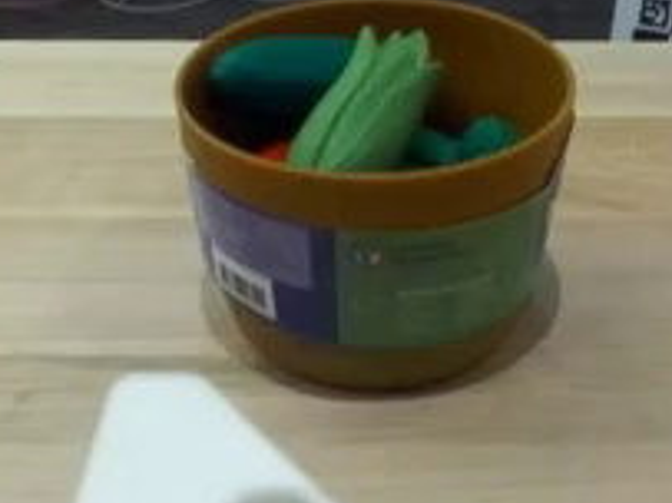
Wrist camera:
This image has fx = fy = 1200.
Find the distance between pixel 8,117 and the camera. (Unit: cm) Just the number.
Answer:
62.0
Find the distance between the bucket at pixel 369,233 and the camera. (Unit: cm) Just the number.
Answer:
39.3
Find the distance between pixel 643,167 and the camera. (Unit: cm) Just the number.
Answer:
55.6
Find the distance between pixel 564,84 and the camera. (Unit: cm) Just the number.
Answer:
42.3
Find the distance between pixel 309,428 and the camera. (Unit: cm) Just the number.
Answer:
42.3
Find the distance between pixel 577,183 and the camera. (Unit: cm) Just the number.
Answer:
54.7
